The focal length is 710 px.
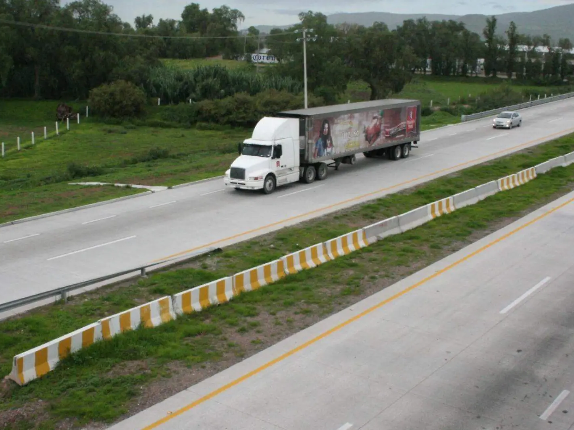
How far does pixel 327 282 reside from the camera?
20.2 m

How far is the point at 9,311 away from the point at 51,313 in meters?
1.12

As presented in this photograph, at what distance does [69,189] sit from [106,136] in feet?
88.2

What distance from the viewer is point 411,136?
41.9m

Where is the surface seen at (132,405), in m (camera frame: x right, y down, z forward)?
(-2.84, 3.51, 12.91)

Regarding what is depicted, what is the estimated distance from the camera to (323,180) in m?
35.6

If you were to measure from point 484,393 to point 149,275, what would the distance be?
10.0 m

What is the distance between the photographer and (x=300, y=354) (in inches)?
603

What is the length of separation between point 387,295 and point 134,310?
277 inches

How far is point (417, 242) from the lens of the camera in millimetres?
24683

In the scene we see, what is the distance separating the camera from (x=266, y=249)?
23181 mm

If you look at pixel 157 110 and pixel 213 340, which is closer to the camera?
pixel 213 340

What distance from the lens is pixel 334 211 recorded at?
95.1ft

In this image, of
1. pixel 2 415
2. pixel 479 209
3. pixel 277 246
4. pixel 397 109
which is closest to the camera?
pixel 2 415

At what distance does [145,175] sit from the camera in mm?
37756

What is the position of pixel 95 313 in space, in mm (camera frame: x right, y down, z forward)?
(-4673, 2404, 17102)

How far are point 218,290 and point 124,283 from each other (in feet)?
9.56

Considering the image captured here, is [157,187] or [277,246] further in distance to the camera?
[157,187]

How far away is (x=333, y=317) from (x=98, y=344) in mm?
5844

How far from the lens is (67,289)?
17.5 meters

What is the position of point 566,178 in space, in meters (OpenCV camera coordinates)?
(14.12, -1.87, 36.59)

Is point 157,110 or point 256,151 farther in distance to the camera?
point 157,110

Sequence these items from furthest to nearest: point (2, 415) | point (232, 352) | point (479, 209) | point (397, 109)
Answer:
point (397, 109)
point (479, 209)
point (232, 352)
point (2, 415)
